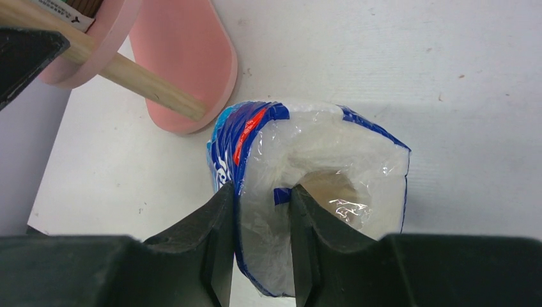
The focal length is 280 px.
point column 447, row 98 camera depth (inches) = 11.1
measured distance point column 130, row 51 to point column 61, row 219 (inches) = 14.9
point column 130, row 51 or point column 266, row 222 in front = point column 266, row 222
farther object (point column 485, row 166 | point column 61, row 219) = point column 61, row 219
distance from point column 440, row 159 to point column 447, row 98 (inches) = 2.5
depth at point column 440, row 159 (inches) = 10.7
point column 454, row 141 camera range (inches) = 10.6
